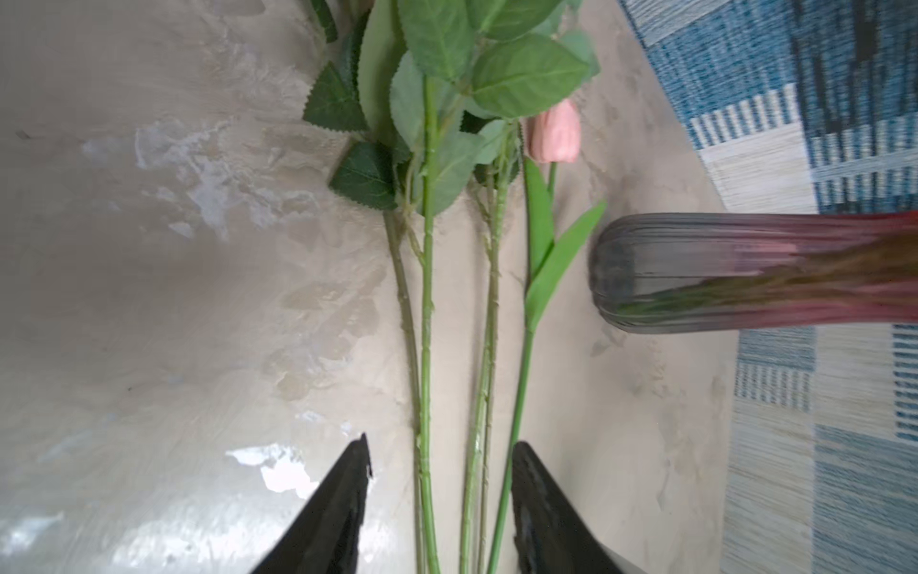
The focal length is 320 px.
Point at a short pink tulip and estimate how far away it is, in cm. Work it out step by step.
Position in the image: (552, 138)
Edge pixels: (531, 131), (580, 131)
Apparent span = 580 − 531 = 49 px
Real span ≈ 3.4 cm
Depth = focal length × real span / apparent span = 320 × 3.4 / 49 = 22.2 cm
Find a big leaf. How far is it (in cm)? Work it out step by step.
Position in the image: (527, 72)
Edge pixels: (472, 92), (580, 59)
Apparent span = √((580 − 472)² + (92 − 59)²) = 113 px
Real span ≈ 5.0 cm
Depth = focal length × real span / apparent span = 320 × 5.0 / 113 = 14.2 cm
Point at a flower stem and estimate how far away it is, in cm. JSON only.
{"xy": [431, 134], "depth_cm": 15.2}
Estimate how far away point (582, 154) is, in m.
0.292
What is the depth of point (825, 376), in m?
0.566
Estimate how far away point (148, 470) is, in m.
0.116
